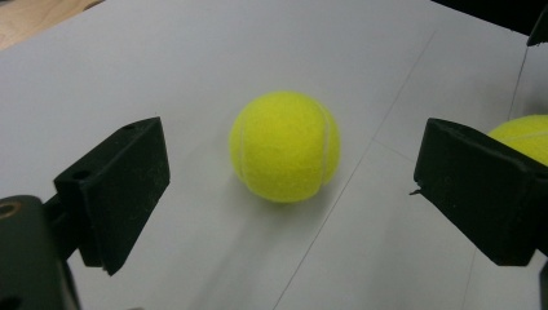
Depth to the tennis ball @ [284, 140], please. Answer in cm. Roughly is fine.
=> 14 cm.
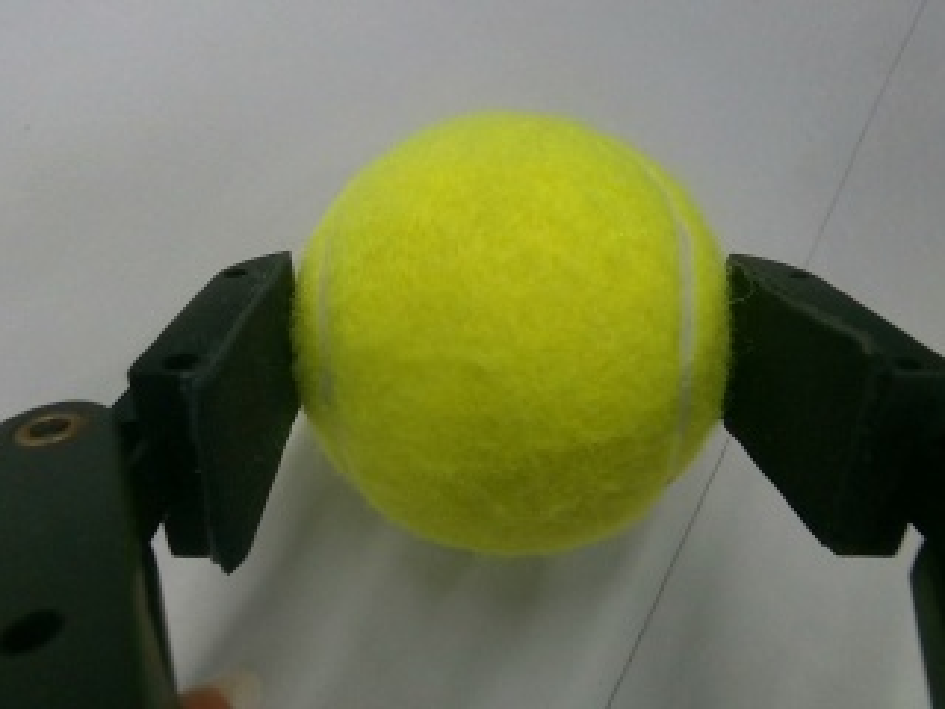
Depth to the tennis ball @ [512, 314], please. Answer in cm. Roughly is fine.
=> 8 cm.
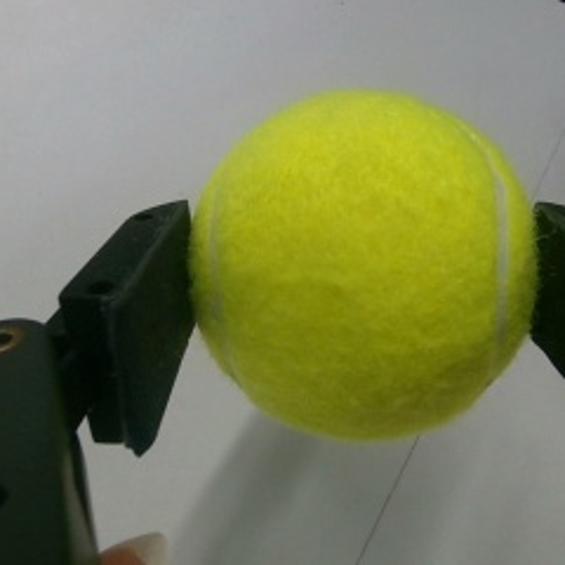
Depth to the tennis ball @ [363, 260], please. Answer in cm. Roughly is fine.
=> 8 cm.
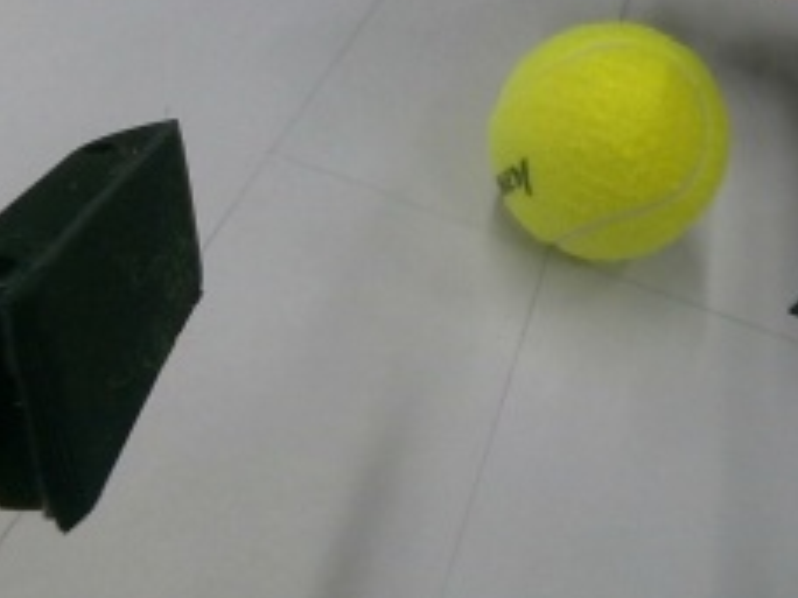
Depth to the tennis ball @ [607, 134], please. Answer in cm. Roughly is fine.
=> 18 cm.
